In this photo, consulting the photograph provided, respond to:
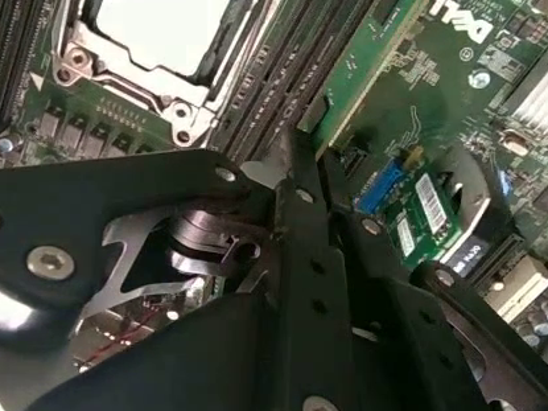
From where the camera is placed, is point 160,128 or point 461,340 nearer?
point 461,340

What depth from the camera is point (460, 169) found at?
7.15 inches

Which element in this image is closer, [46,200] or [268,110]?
[46,200]

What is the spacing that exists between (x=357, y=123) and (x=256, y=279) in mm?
131

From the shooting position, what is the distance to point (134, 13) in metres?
0.196

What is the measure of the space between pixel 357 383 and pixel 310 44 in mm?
155

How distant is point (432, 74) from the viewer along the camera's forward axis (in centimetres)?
20.7

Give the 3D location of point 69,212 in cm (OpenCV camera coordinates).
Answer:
(-3.3, 0.1, 8.3)

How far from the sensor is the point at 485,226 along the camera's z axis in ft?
0.530

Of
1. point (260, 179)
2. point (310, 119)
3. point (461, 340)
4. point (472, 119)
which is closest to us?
point (461, 340)

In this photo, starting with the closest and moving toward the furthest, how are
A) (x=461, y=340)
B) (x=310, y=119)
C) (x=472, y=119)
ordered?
1. (x=461, y=340)
2. (x=310, y=119)
3. (x=472, y=119)

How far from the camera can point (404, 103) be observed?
21.4 cm

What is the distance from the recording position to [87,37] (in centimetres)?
20.2

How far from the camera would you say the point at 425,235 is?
0.176 m

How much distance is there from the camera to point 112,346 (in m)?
0.268

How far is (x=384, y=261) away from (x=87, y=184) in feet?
0.216

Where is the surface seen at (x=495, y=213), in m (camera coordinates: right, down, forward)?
(0.068, 0.002, 0.161)

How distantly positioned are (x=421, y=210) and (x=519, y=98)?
0.062m

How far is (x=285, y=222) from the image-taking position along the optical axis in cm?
11.5

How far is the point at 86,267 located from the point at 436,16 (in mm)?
169

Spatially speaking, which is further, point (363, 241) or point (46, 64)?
point (46, 64)

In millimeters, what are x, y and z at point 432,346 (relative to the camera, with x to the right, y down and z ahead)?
(26, 23, 87)

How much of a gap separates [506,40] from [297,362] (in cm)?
17.5
